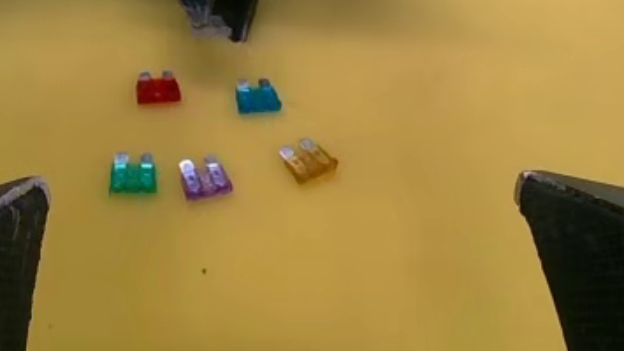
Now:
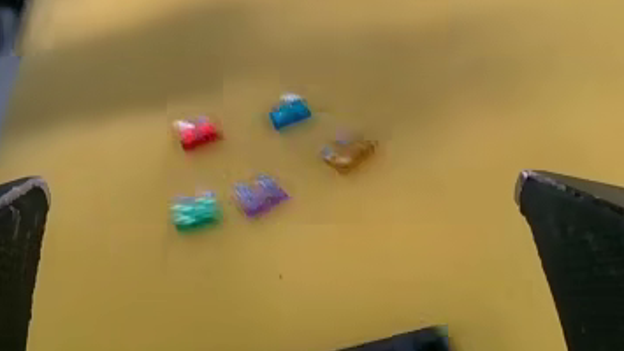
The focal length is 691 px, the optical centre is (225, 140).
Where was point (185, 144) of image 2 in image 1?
[140, 98]
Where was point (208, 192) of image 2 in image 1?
[151, 158]
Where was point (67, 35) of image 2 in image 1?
out of view
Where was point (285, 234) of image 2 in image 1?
[220, 228]
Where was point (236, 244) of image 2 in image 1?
[166, 224]
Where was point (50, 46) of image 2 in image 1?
out of view
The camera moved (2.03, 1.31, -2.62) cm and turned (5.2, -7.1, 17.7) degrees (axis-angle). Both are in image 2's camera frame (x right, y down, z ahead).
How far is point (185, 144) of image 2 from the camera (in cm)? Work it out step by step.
In image 1: (140, 98)
Lens distortion: small
Corrected for the turn = (140, 98) rotated by (-5.2, 7.1, -17.7) degrees = (226, 174)
Disparity in x = 226 − 185 = 41 px
Pixels from centre = 226 − 225 = 1 px
Depth = (focal length × move right − pixels from centre × move ahead) ÷ disparity = (691 × 2.03 − 1 × (-2.62)) ÷ 41 = (1402.73 − (-2.62)) ÷ 41 = 1405.35 ÷ 41 = 34.3 cm
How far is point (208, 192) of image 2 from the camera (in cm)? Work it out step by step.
In image 1: (151, 158)
Lens distortion: small
Corrected for the turn = (151, 158) rotated by (-5.2, 7.1, -17.7) degrees = (254, 229)
Disparity in x = 254 − 208 = 46 px
Pixels from centre = 254 − 225 = 29 px
Depth = (focal length × move right − pixels from centre × move ahead) ÷ disparity = (691 × 2.03 − 29 × (-2.62)) ÷ 46 = (1402.73 − (-75.98)) ÷ 46 = 1478.71 ÷ 46 = 32.1 cm
